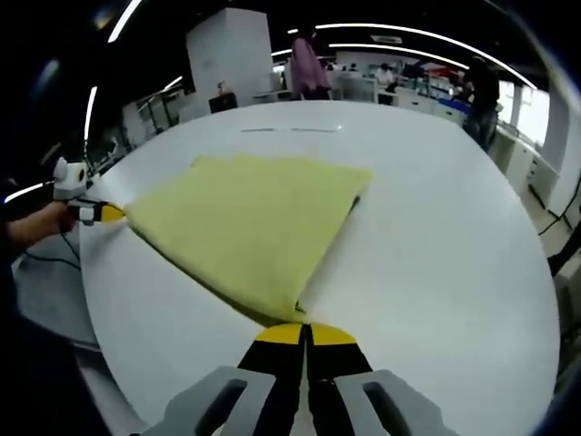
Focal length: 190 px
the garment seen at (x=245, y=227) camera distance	0.187 m.
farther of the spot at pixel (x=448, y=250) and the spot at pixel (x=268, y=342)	The spot at pixel (x=448, y=250).
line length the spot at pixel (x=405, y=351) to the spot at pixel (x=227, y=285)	0.147 m.
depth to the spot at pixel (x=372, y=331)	0.115 m.
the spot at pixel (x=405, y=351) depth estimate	0.100 m.
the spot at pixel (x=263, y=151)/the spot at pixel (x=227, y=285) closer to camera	The spot at pixel (x=227, y=285).
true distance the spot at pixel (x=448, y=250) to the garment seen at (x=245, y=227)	0.201 m.
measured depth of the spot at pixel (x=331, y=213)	0.186 m.
